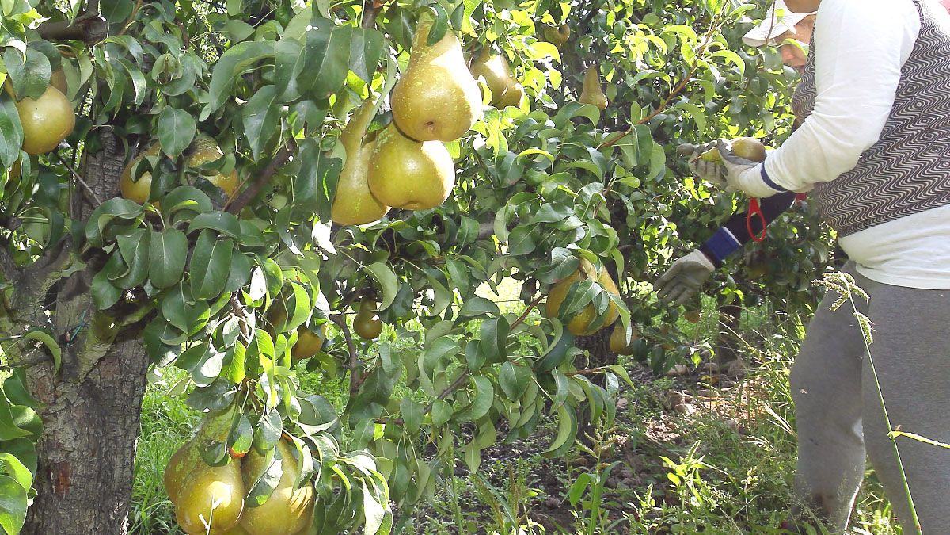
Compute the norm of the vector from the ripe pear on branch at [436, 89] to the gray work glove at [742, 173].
2.7ft
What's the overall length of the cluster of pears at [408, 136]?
0.7ft
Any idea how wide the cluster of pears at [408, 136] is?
0.3ft
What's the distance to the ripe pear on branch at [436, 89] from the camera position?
3.8ft
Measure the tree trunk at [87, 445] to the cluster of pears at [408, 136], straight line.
2.0ft
